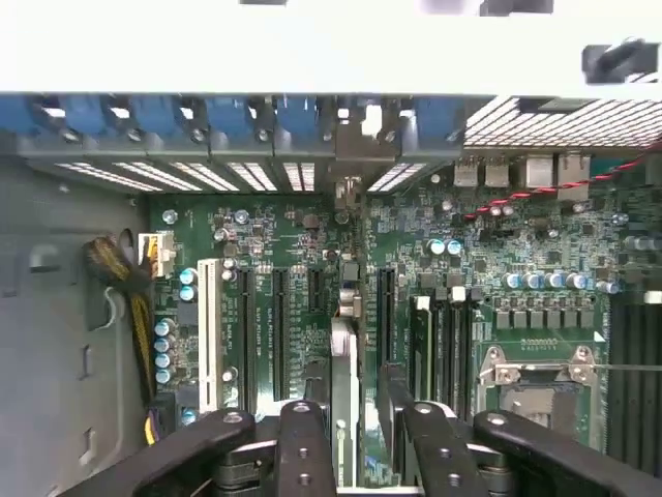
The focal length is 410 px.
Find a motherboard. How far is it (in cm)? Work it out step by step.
Position in the image: (477, 295)
Opposite edges: (157, 351), (610, 308)
Apparent size = √((610 - 157)² + (351 - 308)²) = 455 px
True size ≈ 27.3 cm
Depth = focal length · true size / apparent size = 410 · 27.3 / 455 = 24.6 cm
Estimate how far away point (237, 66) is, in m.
0.089
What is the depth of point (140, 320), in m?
0.221
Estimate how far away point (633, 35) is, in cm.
9.3
